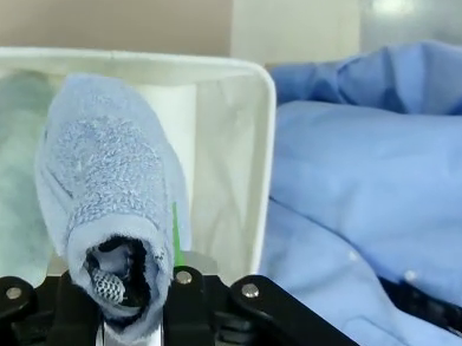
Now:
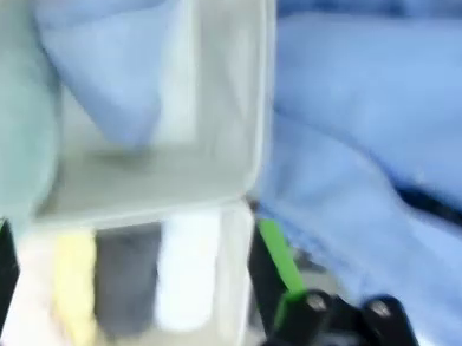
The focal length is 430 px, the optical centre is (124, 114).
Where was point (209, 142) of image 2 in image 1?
[203, 234]
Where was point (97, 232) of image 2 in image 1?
hidden
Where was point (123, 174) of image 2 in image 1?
hidden
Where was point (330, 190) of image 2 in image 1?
[318, 280]
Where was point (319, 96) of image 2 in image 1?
[313, 189]
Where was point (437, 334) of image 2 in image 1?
out of view
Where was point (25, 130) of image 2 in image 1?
[25, 224]
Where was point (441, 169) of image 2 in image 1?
[431, 265]
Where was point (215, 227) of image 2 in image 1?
hidden
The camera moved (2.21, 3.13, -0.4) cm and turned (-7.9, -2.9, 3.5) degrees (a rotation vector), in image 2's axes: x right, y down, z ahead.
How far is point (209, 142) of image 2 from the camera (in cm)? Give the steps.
Match in image 1: (203, 234)
Lens distortion: too large to triangulate
Depth ≈ 46.5 cm
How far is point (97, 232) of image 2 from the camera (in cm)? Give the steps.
Match in image 1: hidden, so can't triangulate
Depth ≈ 43.2 cm
